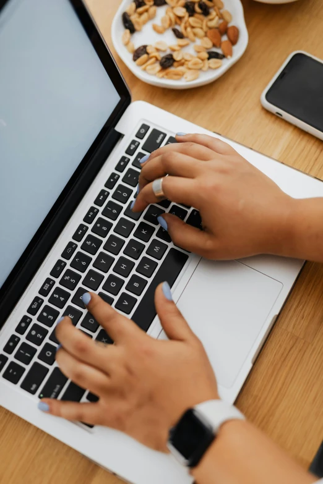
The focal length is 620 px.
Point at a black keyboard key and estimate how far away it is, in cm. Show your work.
Location: (160, 276)
Endpoints: (138, 325), (179, 251)
Size in the image = √((179 − 138)² + (325 − 251)²) = 85 px
True size ≈ 7.2 cm
Depth = focal length × true size ÷ size in the image = 620 × 7.2 ÷ 85 = 52.5 cm
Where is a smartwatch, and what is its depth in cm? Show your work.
Location: (199, 430)
Endpoints: (174, 455), (226, 403)
Size in the image = √((226 − 174)² + (455 − 403)²) = 74 px
True size ≈ 5.5 cm
Depth = focal length × true size ÷ size in the image = 620 × 5.5 ÷ 74 = 46.1 cm
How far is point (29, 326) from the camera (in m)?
0.52
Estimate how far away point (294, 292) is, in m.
0.54
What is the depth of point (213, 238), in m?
0.51
